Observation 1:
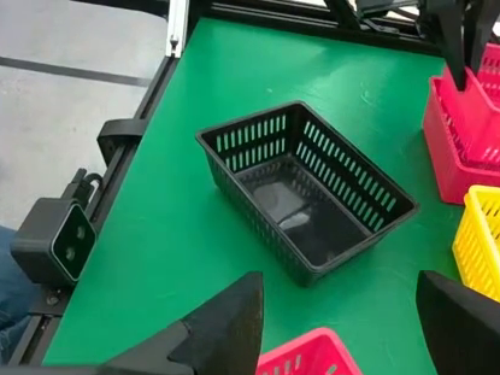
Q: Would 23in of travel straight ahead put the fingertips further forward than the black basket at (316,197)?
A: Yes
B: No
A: A: Yes
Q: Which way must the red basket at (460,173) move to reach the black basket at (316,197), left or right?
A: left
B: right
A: A: left
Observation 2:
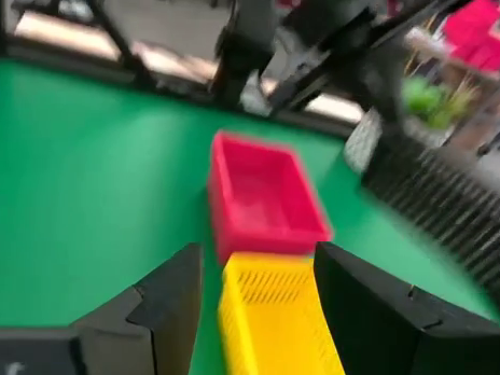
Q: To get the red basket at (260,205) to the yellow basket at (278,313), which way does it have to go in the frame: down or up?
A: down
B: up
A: A: down
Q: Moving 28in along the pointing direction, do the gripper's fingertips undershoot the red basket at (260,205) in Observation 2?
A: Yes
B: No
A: B: No
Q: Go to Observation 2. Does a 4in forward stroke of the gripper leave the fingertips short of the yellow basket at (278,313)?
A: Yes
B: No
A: A: Yes
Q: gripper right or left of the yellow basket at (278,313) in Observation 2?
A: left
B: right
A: A: left
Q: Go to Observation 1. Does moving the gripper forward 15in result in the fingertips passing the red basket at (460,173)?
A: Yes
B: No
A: A: Yes
